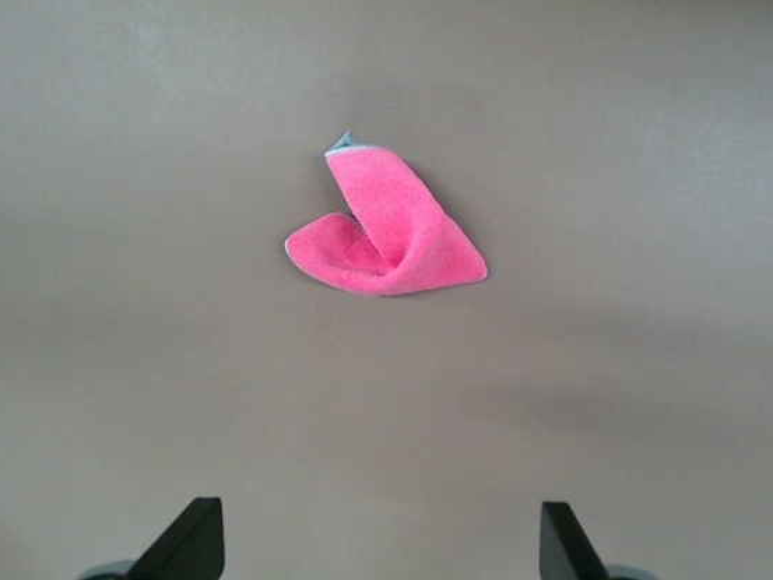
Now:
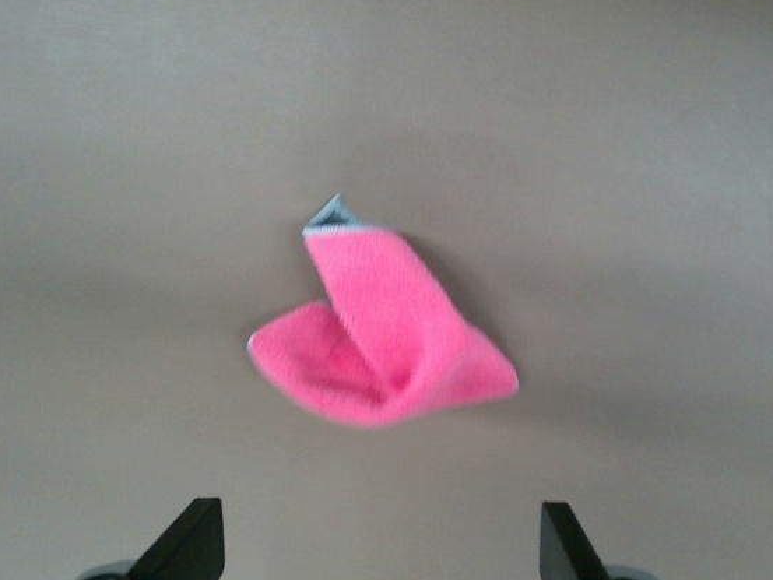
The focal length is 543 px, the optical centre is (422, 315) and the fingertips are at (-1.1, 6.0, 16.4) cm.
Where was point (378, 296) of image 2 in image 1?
[379, 194]
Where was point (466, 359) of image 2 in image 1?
[444, 239]
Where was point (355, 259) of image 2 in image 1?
[363, 167]
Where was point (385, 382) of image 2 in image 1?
[386, 259]
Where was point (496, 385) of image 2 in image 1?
[469, 268]
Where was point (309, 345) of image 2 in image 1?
[331, 242]
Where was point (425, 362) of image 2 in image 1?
[414, 239]
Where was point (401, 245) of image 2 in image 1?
[396, 157]
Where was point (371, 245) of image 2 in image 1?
[374, 157]
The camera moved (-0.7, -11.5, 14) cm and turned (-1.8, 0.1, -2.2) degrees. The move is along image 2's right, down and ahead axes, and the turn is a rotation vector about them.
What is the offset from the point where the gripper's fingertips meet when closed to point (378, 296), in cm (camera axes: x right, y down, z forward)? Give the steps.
In image 1: (379, 194)
Lens distortion: small
With the camera's turn undone = (379, 194) rotated by (1.8, -0.1, 2.2) degrees = (383, 174)
Parallax in y = 174 - 296 = -122 px
Pixels from centre = 174 - 315 = -141 px
Depth = (focal length * move down - pixels from centre * move ahead) / parallax = (543 * (-11.5) - (-141) * 14) / (-122) = (-6244.5 - (-1974)) / (-122) = -4270.5 / (-122) = 35.0 cm
Right of the camera = (x - centre x) * depth / focal length = (378 - 422) * 35.0 / 543 = -2.8 cm
Down from the camera = (y - centre y) * depth / focal length = (296 - 315) * 35.0 / 543 = -1.2 cm
From the fingertips = (right, down, depth) - fingertips = (-2.8, -1.2, 35.0) - (-1.1, 6.0, 16.4) = (-1.7, -7.2, 18.6) cm
Between the fingers? no
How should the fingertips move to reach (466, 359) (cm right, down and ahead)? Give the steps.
In image 1: (444, 239)
Lens distortion: small
With the camera's turn undone = (444, 239) rotated by (1.8, -0.1, 2.2) degrees = (446, 222)
Parallax in y = 222 - 359 = -137 px
Pixels from centre = 222 - 315 = -93 px
Depth = (focal length * move down - pixels from centre * move ahead) / parallax = (543 * (-11.5) - (-93) * 14) / (-137) = (-6244.5 - (-1302)) / (-137) = -4942.5 / (-137) = 36.1 cm
Right of the camera = (x - centre x) * depth / focal length = (466 - 422) * 36.1 / 543 = 2.9 cm
Down from the camera = (y - centre y) * depth / focal length = (359 - 315) * 36.1 / 543 = 2.9 cm
From the fingertips = (right, down, depth) - fingertips = (2.9, 2.9, 36.1) - (-1.1, 6.0, 16.4) = (4.0, -3.1, 19.7) cm
Between the fingers? no
